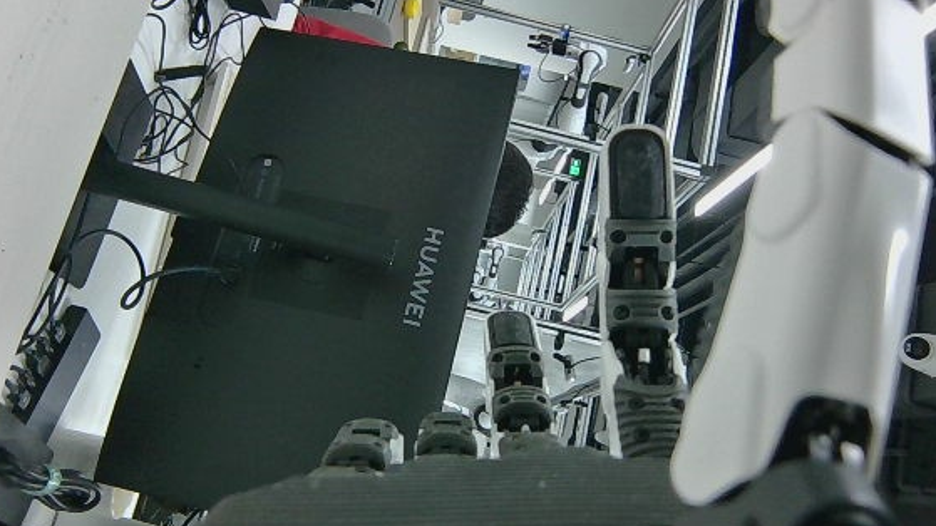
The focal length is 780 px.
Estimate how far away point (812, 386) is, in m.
0.084
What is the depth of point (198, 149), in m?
1.070
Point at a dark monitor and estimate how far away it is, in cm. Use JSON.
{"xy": [370, 139], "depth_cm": 85.3}
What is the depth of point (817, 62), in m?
0.097
